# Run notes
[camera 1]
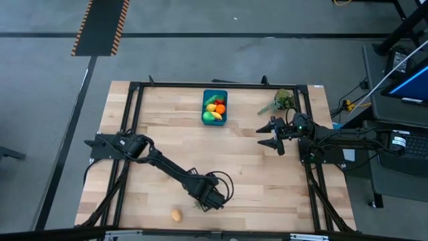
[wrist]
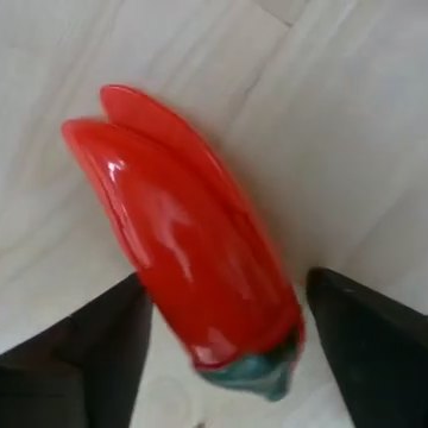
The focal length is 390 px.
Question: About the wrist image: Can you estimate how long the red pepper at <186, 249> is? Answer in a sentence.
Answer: That's around 3.4 in.

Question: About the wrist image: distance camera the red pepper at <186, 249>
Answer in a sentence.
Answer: It's 3.3 in away.

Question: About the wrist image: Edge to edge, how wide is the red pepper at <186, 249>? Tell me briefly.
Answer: About 1.2 in, judging by the image.

